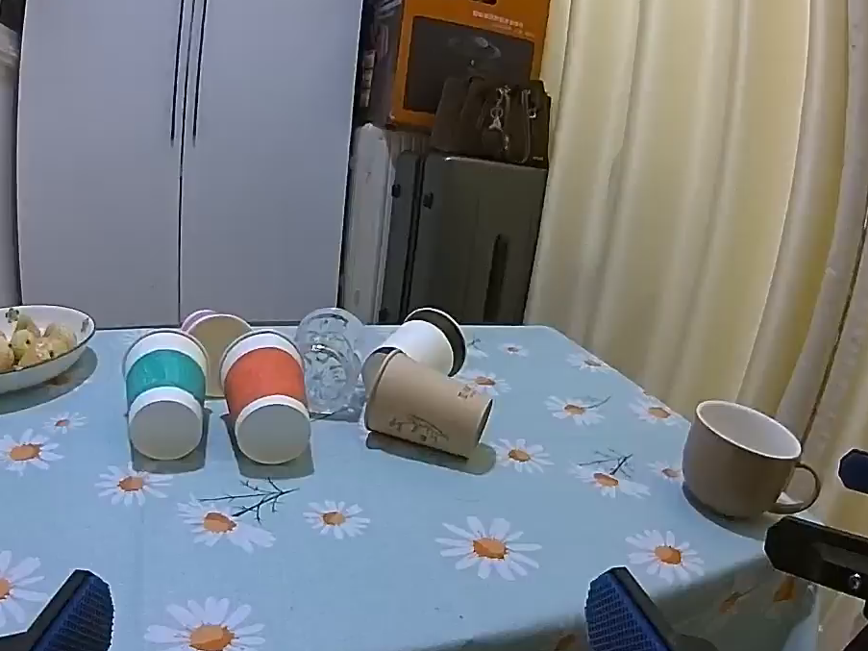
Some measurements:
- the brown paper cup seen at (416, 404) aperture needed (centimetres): 6
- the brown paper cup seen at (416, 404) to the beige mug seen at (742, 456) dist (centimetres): 26
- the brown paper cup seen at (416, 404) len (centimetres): 9
